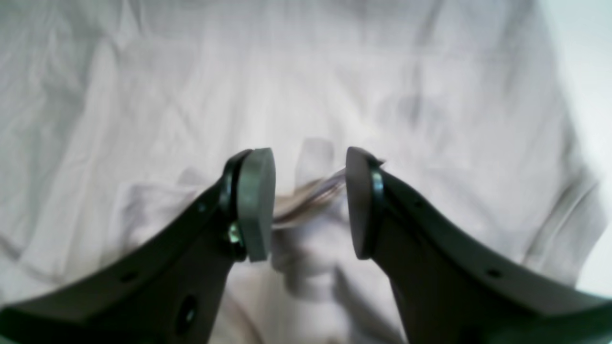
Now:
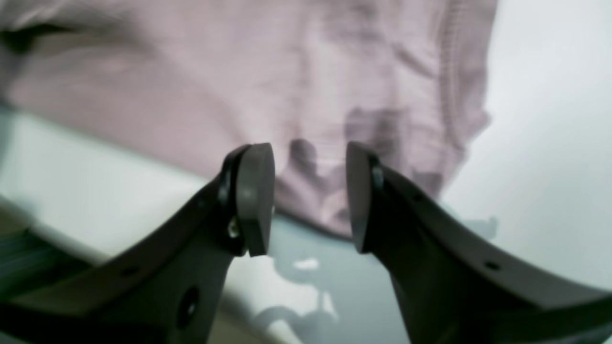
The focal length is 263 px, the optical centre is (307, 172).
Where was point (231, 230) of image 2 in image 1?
on the gripper
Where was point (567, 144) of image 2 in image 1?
out of view
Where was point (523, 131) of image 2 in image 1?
out of view
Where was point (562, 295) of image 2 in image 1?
on the gripper
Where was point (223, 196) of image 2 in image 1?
on the gripper
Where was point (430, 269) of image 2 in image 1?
on the gripper
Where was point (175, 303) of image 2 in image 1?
on the gripper
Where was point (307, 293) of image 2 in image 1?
out of view
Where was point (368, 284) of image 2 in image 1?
out of view
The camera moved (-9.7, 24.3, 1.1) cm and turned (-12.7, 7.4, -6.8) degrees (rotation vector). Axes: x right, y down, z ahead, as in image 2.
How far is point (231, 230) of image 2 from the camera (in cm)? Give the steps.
In image 1: it moves with the camera, so can't triangulate
Estimated depth ≈ 8.9 cm
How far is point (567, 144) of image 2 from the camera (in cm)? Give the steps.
In image 1: out of view, so can't triangulate
Estimated depth ≈ 19.9 cm
